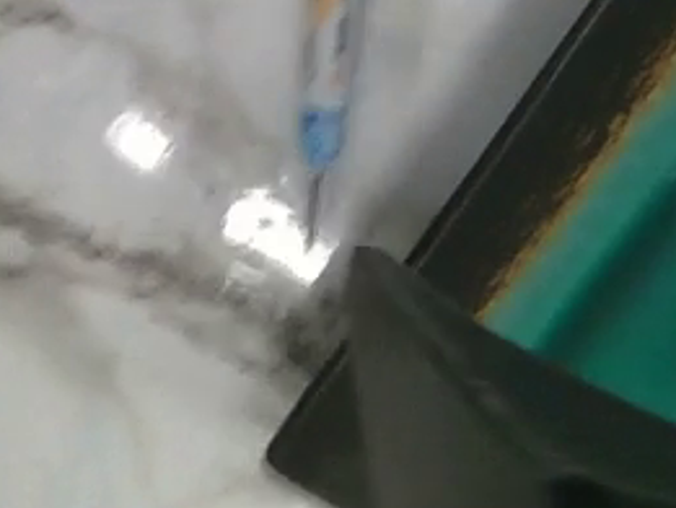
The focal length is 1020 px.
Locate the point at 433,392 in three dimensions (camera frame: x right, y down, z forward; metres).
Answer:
(0.009, 0.013, 0.106)

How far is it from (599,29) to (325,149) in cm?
6.0

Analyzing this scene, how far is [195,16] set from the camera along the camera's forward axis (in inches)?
8.48

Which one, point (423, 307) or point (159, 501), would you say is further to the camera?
point (159, 501)

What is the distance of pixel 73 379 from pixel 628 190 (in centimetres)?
13.8

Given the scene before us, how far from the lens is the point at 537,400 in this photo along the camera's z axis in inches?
3.72

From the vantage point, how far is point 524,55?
0.730ft

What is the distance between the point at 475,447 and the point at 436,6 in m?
0.143

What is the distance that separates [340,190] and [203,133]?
34mm

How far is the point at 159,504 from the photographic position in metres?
0.271

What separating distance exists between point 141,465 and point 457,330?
171 mm

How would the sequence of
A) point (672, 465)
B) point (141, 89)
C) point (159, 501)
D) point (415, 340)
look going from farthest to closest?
point (159, 501)
point (141, 89)
point (415, 340)
point (672, 465)

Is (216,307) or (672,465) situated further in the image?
(216,307)

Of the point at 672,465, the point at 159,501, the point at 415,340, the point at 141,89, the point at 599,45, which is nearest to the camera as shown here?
the point at 672,465

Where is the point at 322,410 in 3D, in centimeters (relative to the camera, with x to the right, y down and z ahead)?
(-0.4, 3.5, 23.5)

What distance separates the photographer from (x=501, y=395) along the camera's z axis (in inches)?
3.76

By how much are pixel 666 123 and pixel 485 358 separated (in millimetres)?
127

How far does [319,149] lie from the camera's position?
0.727 ft

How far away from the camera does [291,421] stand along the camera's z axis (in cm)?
23.7

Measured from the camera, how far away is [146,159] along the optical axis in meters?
0.229

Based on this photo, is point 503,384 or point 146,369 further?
point 146,369

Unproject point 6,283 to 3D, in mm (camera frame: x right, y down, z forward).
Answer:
(-81, 8, 242)

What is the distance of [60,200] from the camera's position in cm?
23.3
